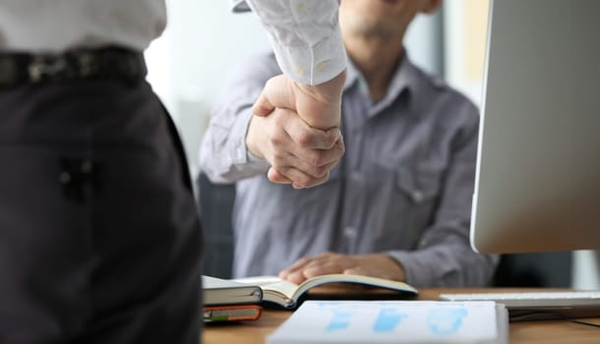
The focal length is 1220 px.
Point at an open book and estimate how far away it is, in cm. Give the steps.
Position in the image: (298, 292)
Opposite edges: (235, 280), (416, 290)
Size in the image = sqrt((416 - 235)^2 + (290 - 280)^2) = 181 px
Physical size: about 27.5 cm
Distance = focal length * physical size / size in the image = 1220 * 27.5 / 181 = 185.4 cm
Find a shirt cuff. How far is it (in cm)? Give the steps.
Position in the image: (313, 60)
Opposite edges: (278, 64), (345, 55)
Size in the image = sqrt((345 - 278)^2 + (64 - 55)^2) = 68 px
Physical size: about 8.2 cm
Distance = focal length * physical size / size in the image = 1220 * 8.2 / 68 = 147.1 cm
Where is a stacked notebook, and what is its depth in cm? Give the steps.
Position in the image: (230, 300)
Opposite edges: (204, 296), (260, 306)
Size in the image = sqrt((260 - 204)^2 + (306 - 296)^2) = 57 px
Physical size: about 7.9 cm
Distance = focal length * physical size / size in the image = 1220 * 7.9 / 57 = 169.1 cm
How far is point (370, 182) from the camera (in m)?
2.689
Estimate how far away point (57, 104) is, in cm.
121.8
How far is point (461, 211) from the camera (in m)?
2.632
